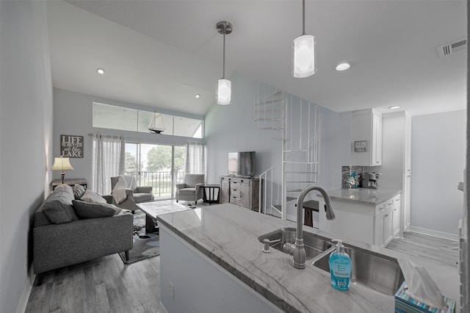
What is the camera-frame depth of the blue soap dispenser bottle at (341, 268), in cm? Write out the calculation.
Opposite edges: (340, 240), (340, 290)
True span across the view ≈ 18.4 cm
Span in the image = 290 − 240 = 50 px
Focal length ≈ 210 px
Depth = focal length × true span / span in the image = 210 × 18.4 / 50 = 77.3 cm
